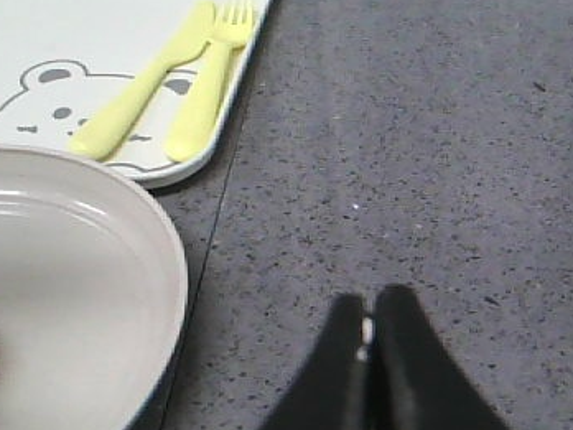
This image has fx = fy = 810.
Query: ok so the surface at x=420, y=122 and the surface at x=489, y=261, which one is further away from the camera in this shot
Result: the surface at x=420, y=122
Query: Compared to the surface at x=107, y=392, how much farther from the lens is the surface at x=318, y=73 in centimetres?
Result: about 17.0 centimeters
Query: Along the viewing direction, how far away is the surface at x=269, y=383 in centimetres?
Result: about 31.9 centimeters
